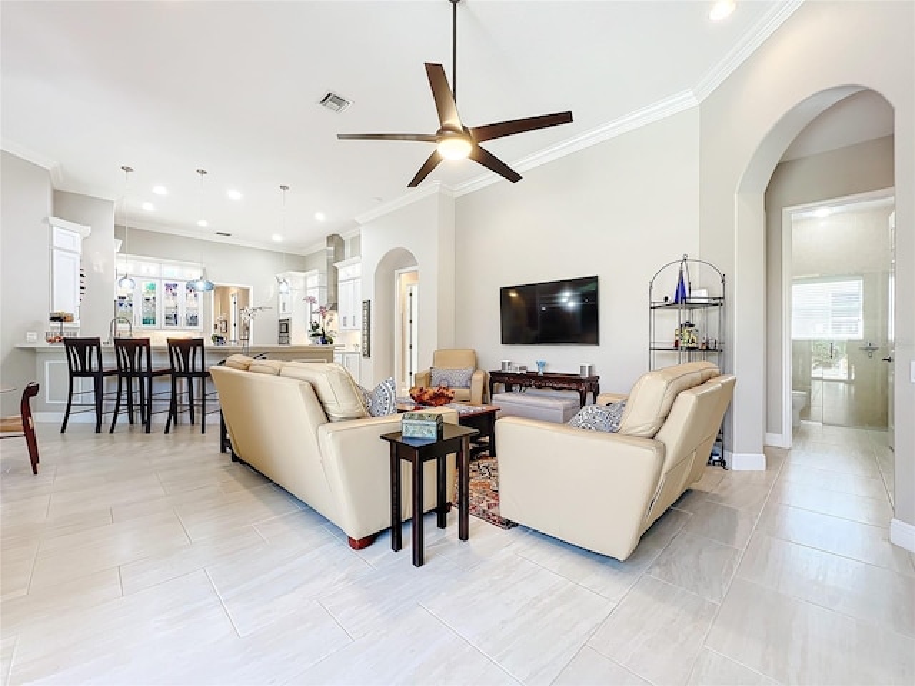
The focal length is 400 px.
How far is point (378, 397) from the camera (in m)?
2.516
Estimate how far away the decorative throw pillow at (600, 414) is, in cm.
213.1
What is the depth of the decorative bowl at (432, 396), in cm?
316.6
